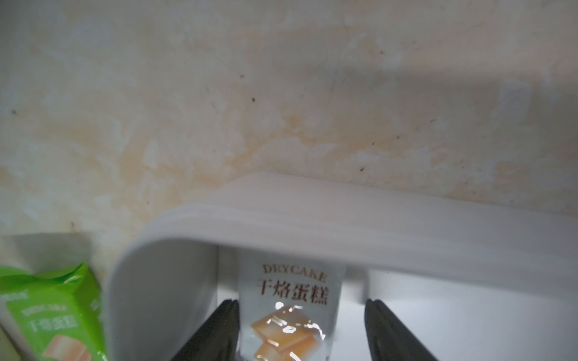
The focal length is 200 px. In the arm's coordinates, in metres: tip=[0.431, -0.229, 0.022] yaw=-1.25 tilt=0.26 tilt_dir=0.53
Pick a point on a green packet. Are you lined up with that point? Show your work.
Green packet: at (59, 339)
Spot straight below the gripper: (293, 301)
Gap right in the picture ≈ -0.126 m
Gap up in the picture ≈ -0.028 m
Picture right, in the arm's axes = (cos(yaw), sin(yaw)) = (cos(-1.25), sin(-1.25)) = (0.315, -0.949)
Picture up, in the arm's axes = (-sin(yaw), cos(yaw)) = (0.949, 0.315)
Move = gap right · picture right + gap up · picture up = -0.126 · (0.315, -0.949) + (-0.028) · (0.949, 0.315) = (-0.066, 0.111) m
Target = tip + move = (0.431, -0.229) + (-0.066, 0.111) = (0.365, -0.118) m
Length of the move = √((-0.066)² + 0.111²) = 0.129 m
Lined up (within 0.02 m)? 0.129 ≥ 0.02, so no
